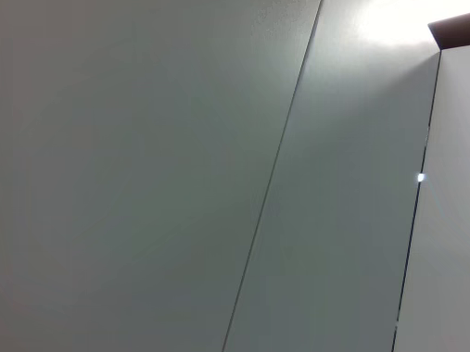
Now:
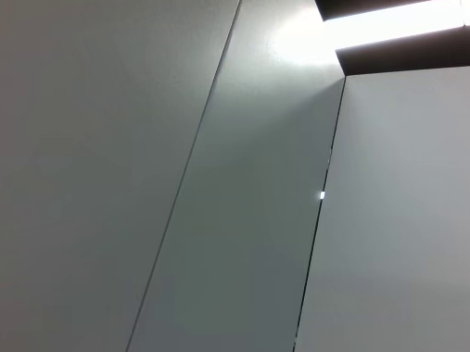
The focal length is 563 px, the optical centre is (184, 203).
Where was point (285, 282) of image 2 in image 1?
[383, 264]
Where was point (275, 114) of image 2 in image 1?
[366, 95]
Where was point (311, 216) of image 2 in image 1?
[409, 199]
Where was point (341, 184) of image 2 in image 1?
[442, 164]
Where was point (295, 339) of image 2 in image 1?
[396, 323]
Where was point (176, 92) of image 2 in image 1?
[265, 81]
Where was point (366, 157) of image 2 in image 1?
[467, 134]
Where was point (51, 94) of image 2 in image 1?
[151, 92]
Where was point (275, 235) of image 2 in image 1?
[371, 217]
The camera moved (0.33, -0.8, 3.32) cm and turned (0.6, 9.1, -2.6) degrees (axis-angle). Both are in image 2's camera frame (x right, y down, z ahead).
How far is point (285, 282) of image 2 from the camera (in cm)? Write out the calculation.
Match in image 1: (383, 264)
Lens distortion: small
Without the rotation = (383, 264) rotated by (-0.6, -9.1, 2.6) degrees = (284, 274)
Disparity in y = 274 - 282 = -8 px, too small to triangulate
Depth ~ 86.3 cm
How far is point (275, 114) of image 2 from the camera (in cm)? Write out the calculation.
Match in image 1: (366, 95)
Lens distortion: small
Without the rotation = (366, 95) rotated by (-0.6, -9.1, 2.6) degrees = (275, 111)
Disparity in y = 111 - 114 = -3 px, too small to triangulate
Depth ~ 83.8 cm
